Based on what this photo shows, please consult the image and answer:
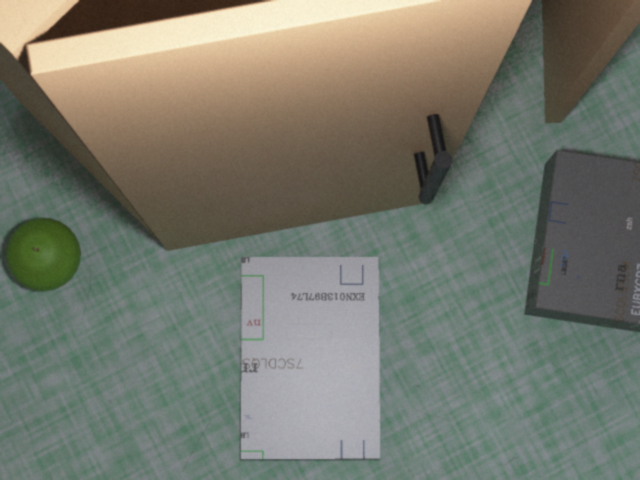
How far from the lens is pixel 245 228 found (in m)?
1.278

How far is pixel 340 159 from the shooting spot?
1041 mm

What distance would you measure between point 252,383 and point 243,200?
223 millimetres

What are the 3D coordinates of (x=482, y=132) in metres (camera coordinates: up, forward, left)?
(0.094, 1.342, -0.142)

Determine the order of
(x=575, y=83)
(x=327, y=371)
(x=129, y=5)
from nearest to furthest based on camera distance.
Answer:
(x=129, y=5)
(x=575, y=83)
(x=327, y=371)

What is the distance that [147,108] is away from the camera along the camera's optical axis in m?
0.789

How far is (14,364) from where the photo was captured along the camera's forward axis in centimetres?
131.5

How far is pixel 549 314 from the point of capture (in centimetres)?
128.8

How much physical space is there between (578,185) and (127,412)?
425 mm

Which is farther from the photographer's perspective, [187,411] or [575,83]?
[187,411]

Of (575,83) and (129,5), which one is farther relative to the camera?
(575,83)

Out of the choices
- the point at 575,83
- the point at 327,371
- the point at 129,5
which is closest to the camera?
the point at 129,5

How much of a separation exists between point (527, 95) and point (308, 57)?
630mm

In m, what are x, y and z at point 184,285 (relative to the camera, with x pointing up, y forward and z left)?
(-0.039, 1.324, 0.117)

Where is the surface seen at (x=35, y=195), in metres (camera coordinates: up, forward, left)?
(0.039, 1.334, 0.247)

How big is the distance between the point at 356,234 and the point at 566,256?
18.6cm

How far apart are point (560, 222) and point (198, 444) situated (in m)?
0.358

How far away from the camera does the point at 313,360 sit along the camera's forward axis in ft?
4.270

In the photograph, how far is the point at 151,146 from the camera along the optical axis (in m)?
0.884

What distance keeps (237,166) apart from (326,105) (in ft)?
0.483

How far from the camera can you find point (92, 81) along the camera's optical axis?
71.6cm

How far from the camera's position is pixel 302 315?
1.306 metres
